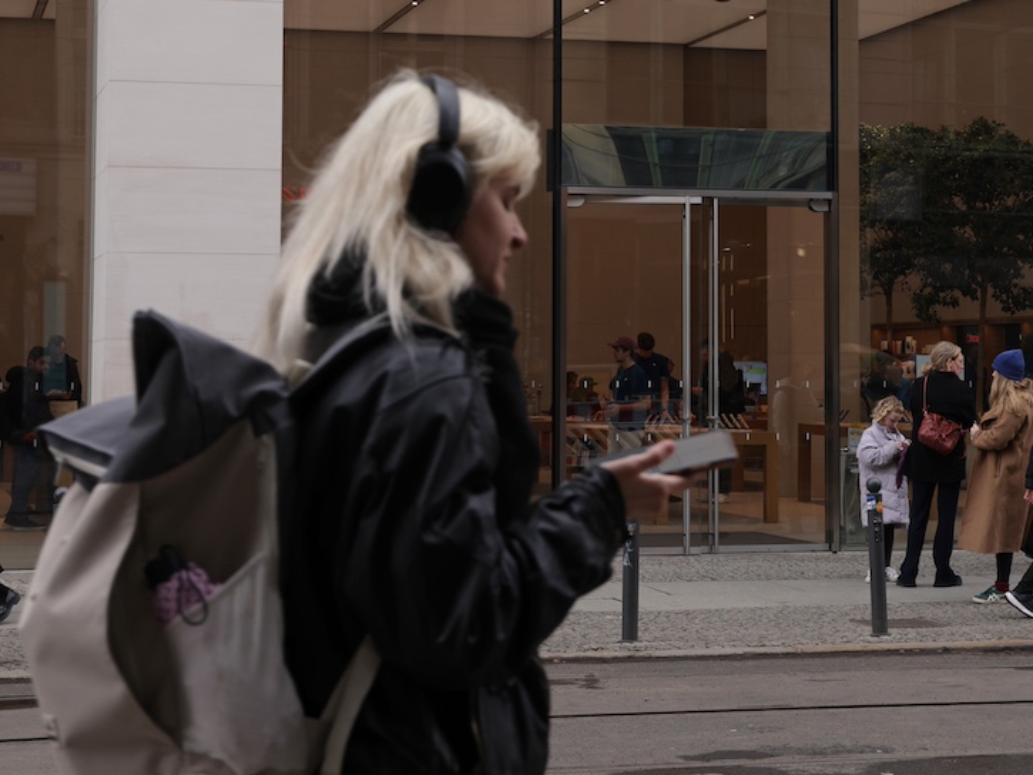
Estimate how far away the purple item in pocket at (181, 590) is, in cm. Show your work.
Edge pixels: (189, 562), (189, 625)
True size ≈ 7.3 cm
Apparent size = 625 − 562 = 63 px
Focal length ≈ 1840 px
Distance from the camera = focal length × true size / apparent size = 1840 × 7.3 / 63 = 213.2 cm
